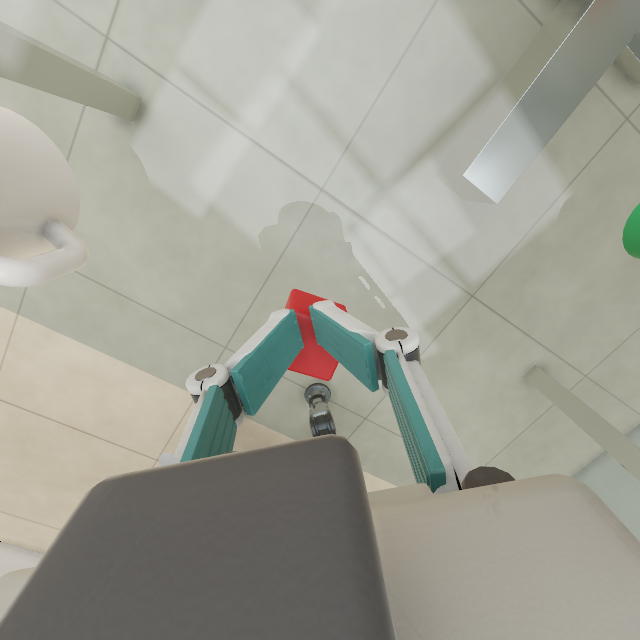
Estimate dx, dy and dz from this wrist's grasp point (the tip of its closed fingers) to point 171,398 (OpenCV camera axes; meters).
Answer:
(-0.533, 0.278, 0.996)

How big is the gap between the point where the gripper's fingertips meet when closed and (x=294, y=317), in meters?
0.011

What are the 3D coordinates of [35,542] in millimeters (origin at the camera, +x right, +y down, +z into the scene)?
(-1281, 1002, 1447)

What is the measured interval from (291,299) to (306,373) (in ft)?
0.152

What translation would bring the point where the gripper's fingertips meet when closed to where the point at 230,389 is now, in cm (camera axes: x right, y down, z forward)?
(-2.9, 2.1, -4.1)

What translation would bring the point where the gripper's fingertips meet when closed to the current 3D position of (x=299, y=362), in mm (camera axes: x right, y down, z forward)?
(-5, 18, 21)

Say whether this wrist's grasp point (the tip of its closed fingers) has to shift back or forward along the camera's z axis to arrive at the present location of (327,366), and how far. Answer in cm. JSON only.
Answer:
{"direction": "forward", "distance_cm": 2.4}

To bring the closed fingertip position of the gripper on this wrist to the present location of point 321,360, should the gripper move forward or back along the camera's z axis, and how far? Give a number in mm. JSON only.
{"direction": "forward", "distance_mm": 22}

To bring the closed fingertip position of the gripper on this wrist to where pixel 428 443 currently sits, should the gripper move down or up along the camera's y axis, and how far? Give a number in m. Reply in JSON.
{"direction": "down", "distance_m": 0.023}

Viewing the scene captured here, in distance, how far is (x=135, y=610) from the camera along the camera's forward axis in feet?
0.078

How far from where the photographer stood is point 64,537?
31mm

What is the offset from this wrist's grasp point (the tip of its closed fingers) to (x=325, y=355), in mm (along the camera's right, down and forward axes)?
(11, 14, 20)

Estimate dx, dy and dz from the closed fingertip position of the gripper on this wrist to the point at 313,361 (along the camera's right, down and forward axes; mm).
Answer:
(3, 18, 22)

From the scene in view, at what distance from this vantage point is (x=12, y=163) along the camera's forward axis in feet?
0.477

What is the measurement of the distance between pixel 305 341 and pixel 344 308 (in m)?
0.041

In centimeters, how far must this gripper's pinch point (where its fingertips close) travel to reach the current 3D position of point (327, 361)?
3.1

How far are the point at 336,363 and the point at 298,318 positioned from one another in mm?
38

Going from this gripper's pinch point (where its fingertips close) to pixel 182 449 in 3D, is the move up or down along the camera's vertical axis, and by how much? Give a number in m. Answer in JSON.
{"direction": "down", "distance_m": 0.031}

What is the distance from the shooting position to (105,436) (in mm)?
1224

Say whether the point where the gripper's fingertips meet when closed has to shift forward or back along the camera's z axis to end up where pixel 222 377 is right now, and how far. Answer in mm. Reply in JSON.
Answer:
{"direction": "back", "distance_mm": 46}
